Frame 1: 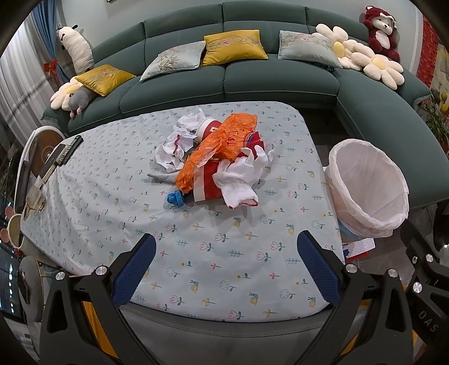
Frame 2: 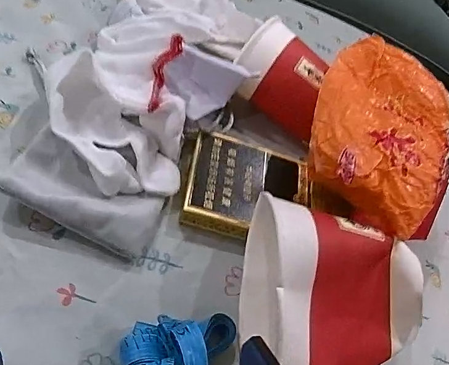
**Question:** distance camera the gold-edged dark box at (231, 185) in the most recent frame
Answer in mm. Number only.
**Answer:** 195

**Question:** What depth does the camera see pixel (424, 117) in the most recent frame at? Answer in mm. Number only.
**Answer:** 213

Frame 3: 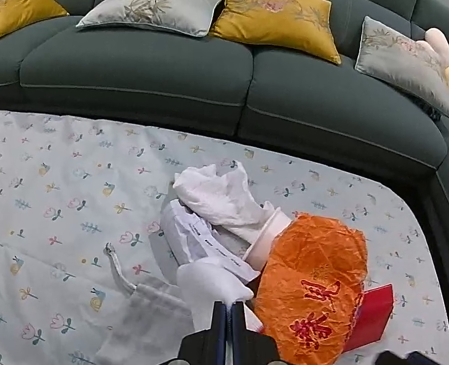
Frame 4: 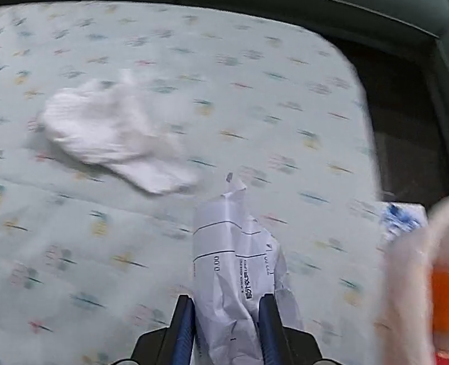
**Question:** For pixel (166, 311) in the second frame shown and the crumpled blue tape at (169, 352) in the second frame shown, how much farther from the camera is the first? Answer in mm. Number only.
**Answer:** 32

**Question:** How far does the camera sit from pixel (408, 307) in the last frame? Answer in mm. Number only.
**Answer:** 211

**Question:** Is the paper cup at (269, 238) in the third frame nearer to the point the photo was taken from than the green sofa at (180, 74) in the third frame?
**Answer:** Yes.

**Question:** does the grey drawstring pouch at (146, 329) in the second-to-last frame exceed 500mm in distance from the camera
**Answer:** No.

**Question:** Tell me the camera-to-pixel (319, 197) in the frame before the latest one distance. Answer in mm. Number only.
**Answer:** 380

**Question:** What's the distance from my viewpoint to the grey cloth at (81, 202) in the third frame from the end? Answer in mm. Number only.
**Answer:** 161

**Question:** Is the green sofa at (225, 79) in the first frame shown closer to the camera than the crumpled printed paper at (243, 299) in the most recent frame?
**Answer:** No.

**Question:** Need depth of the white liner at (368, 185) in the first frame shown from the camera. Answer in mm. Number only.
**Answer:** 397

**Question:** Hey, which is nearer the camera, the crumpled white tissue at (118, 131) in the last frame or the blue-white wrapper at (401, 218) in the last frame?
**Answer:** crumpled white tissue

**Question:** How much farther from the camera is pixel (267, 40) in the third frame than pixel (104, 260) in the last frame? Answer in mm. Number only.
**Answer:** 647

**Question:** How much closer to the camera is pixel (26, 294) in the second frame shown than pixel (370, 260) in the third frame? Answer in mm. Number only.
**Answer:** 181

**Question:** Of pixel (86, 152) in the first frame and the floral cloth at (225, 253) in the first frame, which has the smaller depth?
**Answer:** floral cloth at (225, 253) in the first frame

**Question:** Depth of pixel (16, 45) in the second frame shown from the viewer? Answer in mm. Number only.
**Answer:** 222

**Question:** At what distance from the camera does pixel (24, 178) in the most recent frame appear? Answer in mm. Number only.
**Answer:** 245

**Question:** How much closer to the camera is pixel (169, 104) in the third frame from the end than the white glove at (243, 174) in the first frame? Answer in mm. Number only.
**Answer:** 116

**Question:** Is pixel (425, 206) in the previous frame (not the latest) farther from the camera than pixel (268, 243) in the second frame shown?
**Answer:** Yes.

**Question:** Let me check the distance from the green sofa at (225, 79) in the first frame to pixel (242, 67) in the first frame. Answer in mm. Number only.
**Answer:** 137

